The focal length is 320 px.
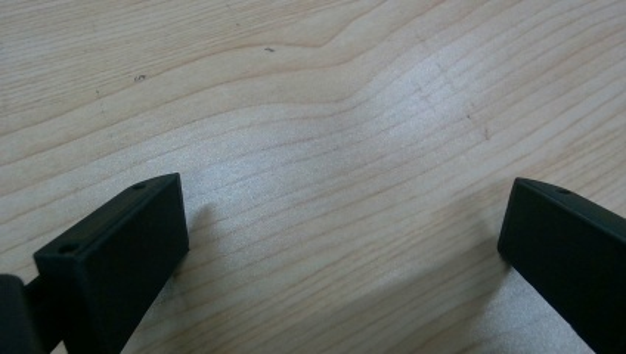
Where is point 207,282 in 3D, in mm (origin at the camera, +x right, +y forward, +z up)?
(-30, 92, -30)

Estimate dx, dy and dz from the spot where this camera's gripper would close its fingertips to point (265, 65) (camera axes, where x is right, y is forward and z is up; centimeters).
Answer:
(-2.7, 0.3, 4.8)

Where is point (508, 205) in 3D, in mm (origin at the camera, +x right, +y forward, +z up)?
(50, 82, -7)

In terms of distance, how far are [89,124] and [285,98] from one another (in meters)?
0.067

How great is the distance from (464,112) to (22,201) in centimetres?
14.7

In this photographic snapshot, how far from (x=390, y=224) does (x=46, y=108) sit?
0.403ft

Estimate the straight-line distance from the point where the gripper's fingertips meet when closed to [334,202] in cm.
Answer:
1.4

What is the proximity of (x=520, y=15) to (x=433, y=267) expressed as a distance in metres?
0.107

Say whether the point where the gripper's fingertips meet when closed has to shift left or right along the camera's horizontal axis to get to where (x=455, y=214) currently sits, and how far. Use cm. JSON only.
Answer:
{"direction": "right", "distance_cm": 3.4}

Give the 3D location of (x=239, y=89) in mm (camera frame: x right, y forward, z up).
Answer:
(-26, 113, 31)

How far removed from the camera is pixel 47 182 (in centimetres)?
10.1

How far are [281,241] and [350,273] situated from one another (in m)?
0.022

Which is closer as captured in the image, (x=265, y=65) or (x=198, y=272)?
(x=198, y=272)

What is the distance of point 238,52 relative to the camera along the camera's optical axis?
11.9 cm

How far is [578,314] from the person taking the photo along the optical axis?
0.065 metres

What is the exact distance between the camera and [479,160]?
0.105 metres

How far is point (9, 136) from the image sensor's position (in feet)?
0.350

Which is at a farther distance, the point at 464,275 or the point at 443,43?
the point at 443,43

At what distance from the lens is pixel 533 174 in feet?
0.339

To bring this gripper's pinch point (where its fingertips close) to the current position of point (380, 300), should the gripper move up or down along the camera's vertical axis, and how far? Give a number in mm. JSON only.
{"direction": "down", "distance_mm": 27}

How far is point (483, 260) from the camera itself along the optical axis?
0.094m

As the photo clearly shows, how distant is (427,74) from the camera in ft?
0.380

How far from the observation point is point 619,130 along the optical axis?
0.109 meters

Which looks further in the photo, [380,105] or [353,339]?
[380,105]

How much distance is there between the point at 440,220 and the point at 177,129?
90 mm
